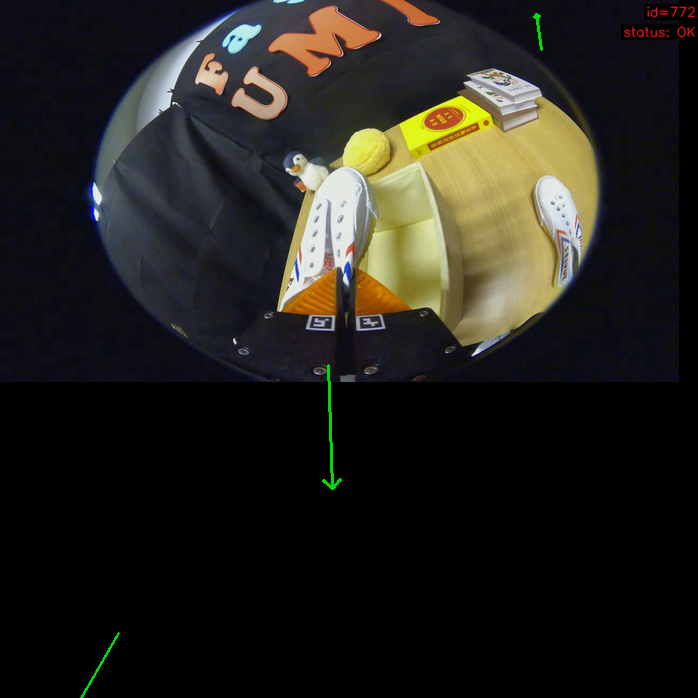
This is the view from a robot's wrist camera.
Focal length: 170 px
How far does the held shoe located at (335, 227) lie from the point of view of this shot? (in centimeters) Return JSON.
{"estimate_cm": 16.3}

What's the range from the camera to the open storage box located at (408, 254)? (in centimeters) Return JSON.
{"estimate_cm": 31.3}

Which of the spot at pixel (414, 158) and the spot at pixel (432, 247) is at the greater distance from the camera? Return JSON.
{"estimate": "spot at pixel (414, 158)"}

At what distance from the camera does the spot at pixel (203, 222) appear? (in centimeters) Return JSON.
{"estimate_cm": 74.1}

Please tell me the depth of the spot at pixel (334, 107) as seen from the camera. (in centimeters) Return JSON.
{"estimate_cm": 69.8}

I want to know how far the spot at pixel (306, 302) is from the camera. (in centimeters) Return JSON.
{"estimate_cm": 8.9}

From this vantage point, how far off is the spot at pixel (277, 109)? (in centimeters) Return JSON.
{"estimate_cm": 73.1}

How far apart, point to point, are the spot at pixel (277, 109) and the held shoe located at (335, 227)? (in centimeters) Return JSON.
{"estimate_cm": 86.1}

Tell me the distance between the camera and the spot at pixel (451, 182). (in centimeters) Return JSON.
{"estimate_cm": 34.2}

